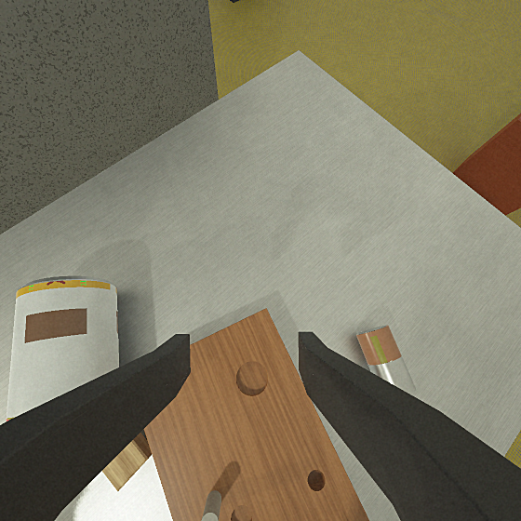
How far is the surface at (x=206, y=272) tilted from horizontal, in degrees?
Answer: 0 degrees
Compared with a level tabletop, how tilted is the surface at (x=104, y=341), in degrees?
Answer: 71 degrees
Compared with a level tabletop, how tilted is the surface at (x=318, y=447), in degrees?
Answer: 0 degrees
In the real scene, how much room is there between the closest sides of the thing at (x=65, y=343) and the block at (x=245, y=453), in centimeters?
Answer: 0.7 centimeters
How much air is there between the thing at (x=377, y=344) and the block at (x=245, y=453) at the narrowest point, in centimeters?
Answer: 6.4 centimeters
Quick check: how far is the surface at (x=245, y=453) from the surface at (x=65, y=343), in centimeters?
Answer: 16.8 centimeters
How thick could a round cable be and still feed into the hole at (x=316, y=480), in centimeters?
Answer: 1.5 centimeters
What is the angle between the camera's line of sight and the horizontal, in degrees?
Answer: 72 degrees
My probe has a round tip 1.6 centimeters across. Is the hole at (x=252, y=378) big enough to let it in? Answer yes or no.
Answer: yes
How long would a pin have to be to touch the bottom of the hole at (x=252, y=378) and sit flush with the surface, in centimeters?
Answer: 0.6 centimeters
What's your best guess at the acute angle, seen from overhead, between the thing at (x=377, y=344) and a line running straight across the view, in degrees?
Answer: 73 degrees
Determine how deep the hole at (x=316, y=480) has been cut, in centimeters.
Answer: 1.2 centimeters
